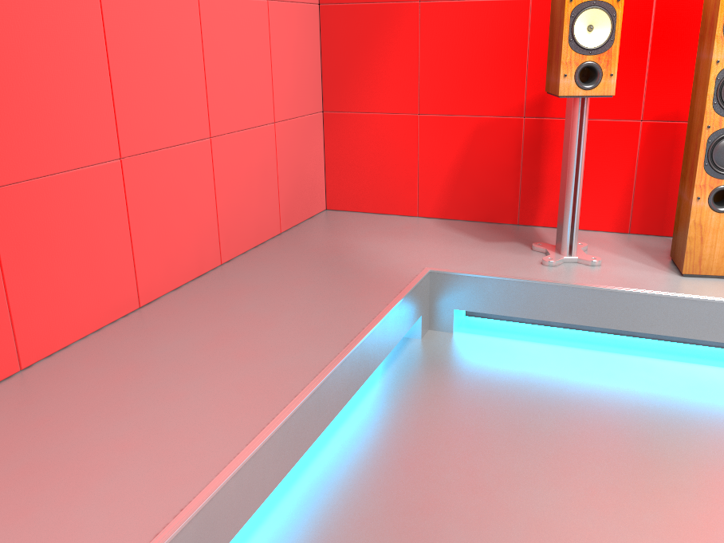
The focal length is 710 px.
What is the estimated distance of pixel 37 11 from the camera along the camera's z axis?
1.88 meters

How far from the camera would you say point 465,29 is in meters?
3.17

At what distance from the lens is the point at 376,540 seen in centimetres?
163

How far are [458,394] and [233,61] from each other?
153cm

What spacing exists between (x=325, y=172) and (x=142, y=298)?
4.89ft

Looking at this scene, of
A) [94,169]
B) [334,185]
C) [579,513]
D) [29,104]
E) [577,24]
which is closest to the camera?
[579,513]

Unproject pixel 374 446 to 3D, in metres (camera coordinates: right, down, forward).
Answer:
(0.04, 0.50, 2.01)

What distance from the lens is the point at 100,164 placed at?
2.15 meters

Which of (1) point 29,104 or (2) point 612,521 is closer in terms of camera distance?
(2) point 612,521

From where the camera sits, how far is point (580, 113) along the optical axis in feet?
8.70

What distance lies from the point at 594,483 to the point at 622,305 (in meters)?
0.86

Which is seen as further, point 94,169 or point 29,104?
point 94,169

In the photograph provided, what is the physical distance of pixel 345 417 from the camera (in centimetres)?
217

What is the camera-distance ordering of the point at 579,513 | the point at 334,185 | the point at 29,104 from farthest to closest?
the point at 334,185
the point at 29,104
the point at 579,513

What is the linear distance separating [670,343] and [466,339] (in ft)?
2.51

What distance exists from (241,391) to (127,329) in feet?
1.95

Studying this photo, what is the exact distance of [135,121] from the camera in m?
2.28

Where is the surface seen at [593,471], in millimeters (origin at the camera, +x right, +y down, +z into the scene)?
(619, 535, 1870)

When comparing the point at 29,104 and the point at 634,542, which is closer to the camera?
the point at 634,542

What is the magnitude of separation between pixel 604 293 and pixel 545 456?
79cm

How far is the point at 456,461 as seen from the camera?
6.33 feet

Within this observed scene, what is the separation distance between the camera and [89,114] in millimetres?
2090

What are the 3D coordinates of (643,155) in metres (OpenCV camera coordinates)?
(1.22, -0.50, 3.05)
